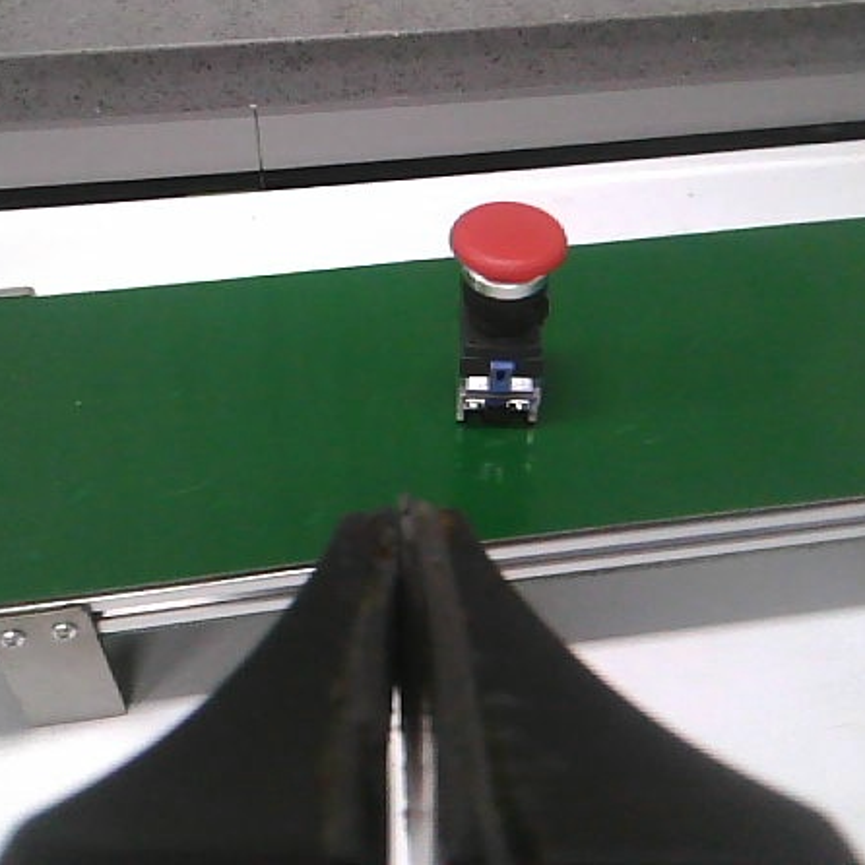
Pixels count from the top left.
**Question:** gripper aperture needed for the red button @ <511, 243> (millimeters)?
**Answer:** 36

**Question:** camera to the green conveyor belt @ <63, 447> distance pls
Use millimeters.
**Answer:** 341

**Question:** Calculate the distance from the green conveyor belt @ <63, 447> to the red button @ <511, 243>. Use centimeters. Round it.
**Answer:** 17

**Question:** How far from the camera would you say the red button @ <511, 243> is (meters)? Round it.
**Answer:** 0.30

